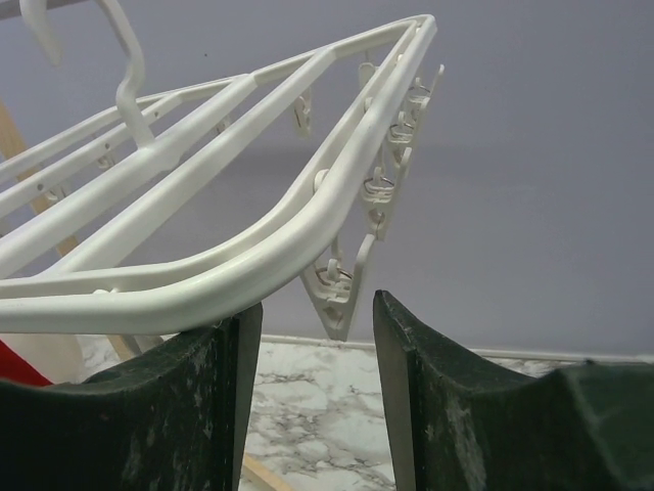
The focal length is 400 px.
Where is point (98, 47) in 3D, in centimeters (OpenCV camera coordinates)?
(-30.0, -26.0, 51.3)

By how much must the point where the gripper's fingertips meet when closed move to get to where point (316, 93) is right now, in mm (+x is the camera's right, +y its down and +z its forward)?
(-11, -208, 338)

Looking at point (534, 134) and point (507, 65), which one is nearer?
point (507, 65)

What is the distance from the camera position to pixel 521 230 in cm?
53.9

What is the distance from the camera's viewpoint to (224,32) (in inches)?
18.18

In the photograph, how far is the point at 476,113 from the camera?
1.529ft

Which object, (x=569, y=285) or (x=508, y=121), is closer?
(x=508, y=121)

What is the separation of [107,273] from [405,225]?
0.487 m

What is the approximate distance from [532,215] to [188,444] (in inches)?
21.35

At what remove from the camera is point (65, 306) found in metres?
0.113

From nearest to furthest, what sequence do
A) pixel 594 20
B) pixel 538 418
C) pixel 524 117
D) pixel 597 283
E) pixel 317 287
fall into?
1. pixel 538 418
2. pixel 317 287
3. pixel 594 20
4. pixel 524 117
5. pixel 597 283

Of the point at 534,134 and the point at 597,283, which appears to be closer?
the point at 534,134

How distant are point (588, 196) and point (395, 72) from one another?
0.411 metres

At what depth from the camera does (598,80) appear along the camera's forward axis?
0.423 m

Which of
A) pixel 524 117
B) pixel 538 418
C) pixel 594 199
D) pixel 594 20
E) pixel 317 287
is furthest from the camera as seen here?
pixel 594 199

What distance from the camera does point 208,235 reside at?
647 mm

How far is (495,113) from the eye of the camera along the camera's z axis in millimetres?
462

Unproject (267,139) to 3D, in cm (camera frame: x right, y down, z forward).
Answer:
(-8.3, -14.4, 53.0)

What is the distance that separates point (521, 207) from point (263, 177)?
351 mm

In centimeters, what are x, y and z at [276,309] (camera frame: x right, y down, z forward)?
(-9.7, 11.0, 72.2)

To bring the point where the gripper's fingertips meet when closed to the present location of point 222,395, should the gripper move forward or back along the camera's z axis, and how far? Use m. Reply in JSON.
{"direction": "back", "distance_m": 0.052}

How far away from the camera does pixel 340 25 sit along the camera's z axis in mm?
438

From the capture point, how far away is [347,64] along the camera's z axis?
458mm

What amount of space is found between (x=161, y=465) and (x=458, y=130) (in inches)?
19.18

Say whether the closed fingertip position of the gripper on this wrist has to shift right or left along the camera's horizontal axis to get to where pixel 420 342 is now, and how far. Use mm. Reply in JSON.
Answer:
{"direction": "right", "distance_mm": 27}

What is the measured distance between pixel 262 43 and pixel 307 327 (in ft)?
1.545

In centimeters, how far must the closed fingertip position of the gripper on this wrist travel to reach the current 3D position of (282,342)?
61.9
